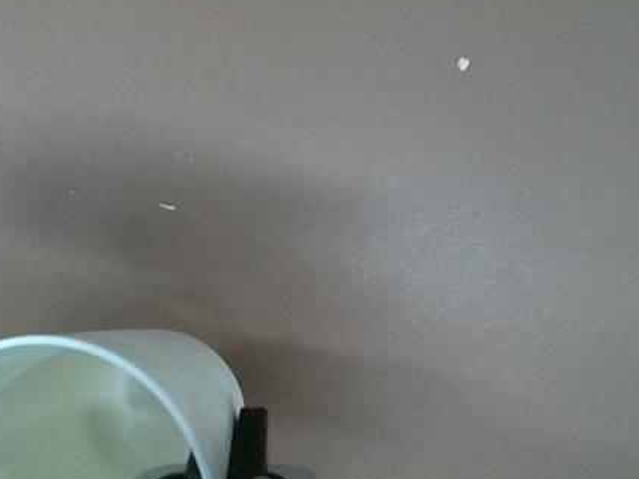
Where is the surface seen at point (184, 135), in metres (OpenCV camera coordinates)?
(-0.053, -0.041, 0.224)

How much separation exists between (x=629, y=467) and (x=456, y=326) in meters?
0.08

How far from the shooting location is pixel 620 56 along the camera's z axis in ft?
0.75

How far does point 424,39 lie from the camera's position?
0.23 m

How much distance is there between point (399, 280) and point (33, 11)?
0.18 m

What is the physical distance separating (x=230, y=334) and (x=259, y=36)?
117 millimetres

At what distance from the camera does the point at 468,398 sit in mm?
229

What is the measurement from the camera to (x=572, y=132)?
0.23 metres

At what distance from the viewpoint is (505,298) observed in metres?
0.23

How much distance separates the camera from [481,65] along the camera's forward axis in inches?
8.93

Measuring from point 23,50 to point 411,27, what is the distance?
0.505ft

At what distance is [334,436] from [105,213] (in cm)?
12.5

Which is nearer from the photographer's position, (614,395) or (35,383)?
(35,383)

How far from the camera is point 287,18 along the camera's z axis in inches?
8.84

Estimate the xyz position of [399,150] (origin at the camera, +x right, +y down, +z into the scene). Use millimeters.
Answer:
(30, -34, 227)

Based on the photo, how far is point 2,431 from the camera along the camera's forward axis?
0.16 meters

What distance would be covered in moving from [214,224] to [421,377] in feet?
0.33

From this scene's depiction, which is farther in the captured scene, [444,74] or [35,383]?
[444,74]

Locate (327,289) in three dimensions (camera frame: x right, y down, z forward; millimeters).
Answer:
(2, 19, 227)

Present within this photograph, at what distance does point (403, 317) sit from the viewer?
0.748 feet
